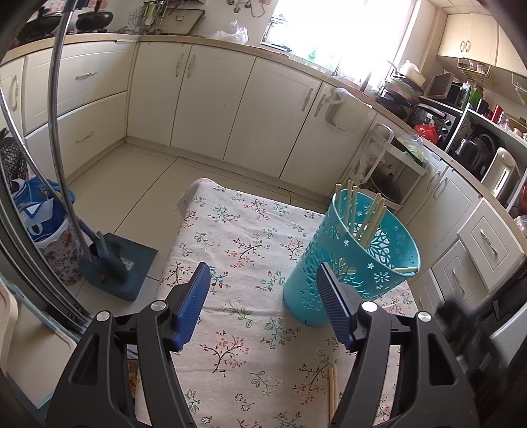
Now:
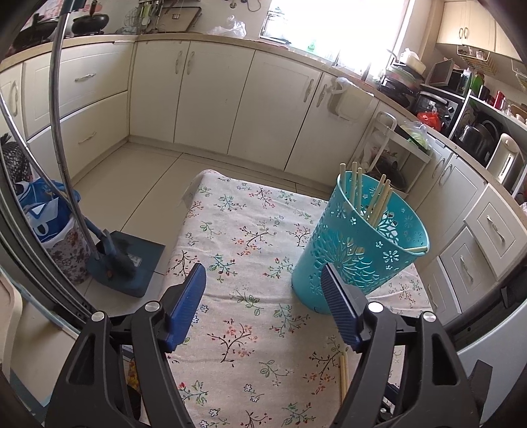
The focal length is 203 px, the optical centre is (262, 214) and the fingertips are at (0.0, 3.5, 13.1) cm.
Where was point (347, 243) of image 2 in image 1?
[340, 262]
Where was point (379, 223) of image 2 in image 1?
[372, 240]
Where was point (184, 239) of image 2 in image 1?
[178, 250]
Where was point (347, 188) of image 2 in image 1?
[342, 208]
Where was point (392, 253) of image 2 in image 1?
[382, 274]
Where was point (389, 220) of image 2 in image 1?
[382, 237]
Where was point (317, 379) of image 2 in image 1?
[306, 390]
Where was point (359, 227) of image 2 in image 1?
[351, 248]
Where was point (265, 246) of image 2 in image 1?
[258, 258]
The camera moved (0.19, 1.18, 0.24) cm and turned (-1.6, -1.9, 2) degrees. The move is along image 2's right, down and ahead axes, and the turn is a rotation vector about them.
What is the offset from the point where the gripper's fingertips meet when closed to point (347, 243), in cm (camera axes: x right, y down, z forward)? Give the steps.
Same point in image 1: (340, 262)
Lens distortion: too large to triangulate
Depth ≈ 17.4 cm
Right of the camera ≈ 7.9 cm
Down from the camera ≈ 2.7 cm
From the fingertips = (right, down, depth) − fingertips = (7.9, 2.7, 17.4) − (0.0, 3.5, 13.1) = (7.9, -0.8, 4.3) cm
Between the fingers? no
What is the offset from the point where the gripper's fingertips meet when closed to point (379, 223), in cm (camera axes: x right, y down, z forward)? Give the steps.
Same point in image 1: (372, 240)
Lens distortion: too large to triangulate
Depth ≈ 25.3 cm
Right of the camera ≈ 16.6 cm
Down from the camera ≈ 1.4 cm
From the fingertips = (right, down, depth) − fingertips = (16.6, 1.4, 25.3) − (0.0, 3.5, 13.1) = (16.6, -2.1, 12.2) cm
Between the fingers? no
